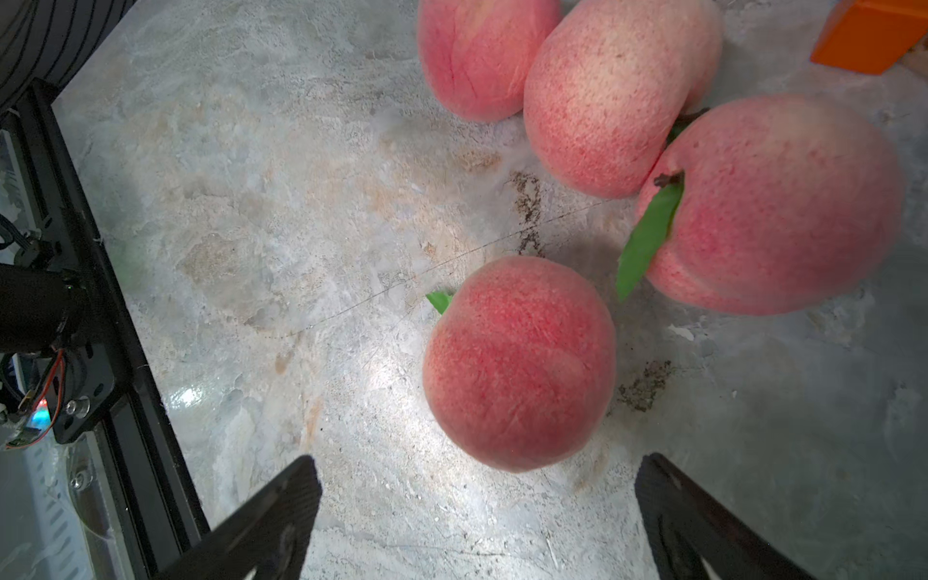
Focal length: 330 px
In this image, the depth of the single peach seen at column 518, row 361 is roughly 106 millimeters.
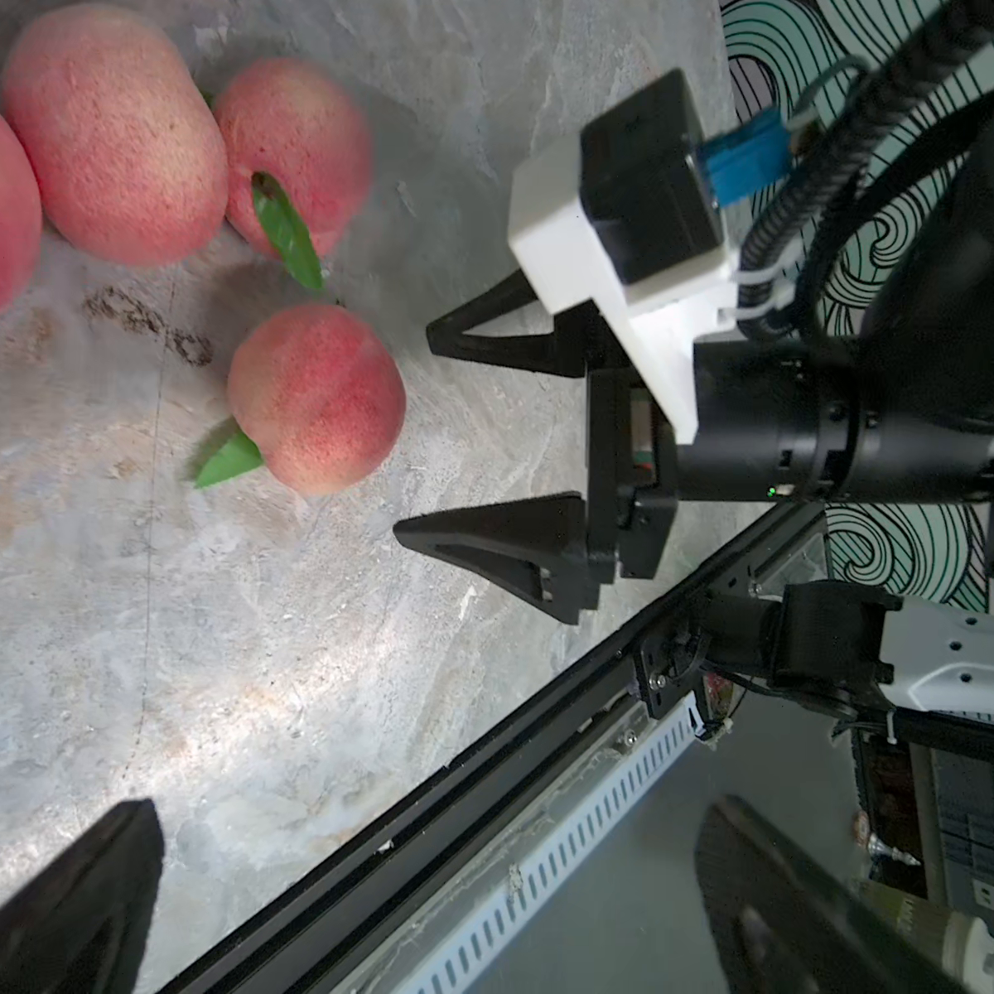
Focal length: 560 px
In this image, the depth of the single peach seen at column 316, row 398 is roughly 234 millimeters.
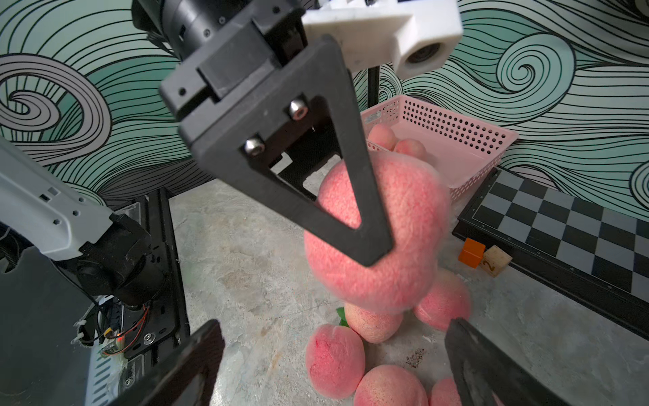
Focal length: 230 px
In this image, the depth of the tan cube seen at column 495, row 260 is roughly 355 millimeters.
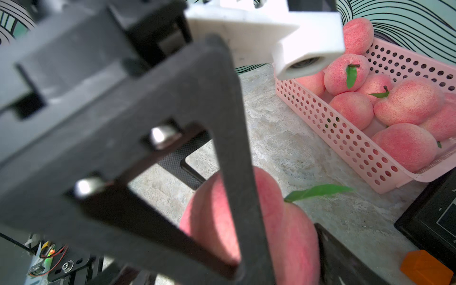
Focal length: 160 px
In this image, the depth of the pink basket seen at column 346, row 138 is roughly 283 millimeters.
